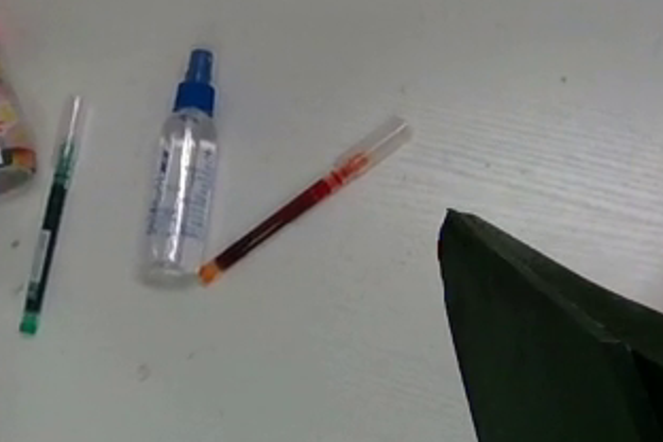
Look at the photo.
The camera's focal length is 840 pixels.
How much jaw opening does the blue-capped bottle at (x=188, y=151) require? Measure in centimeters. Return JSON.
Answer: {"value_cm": 3.4}
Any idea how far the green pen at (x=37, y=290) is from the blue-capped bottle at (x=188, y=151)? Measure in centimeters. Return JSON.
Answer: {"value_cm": 11.6}
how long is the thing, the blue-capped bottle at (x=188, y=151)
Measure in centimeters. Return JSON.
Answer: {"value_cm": 13.3}
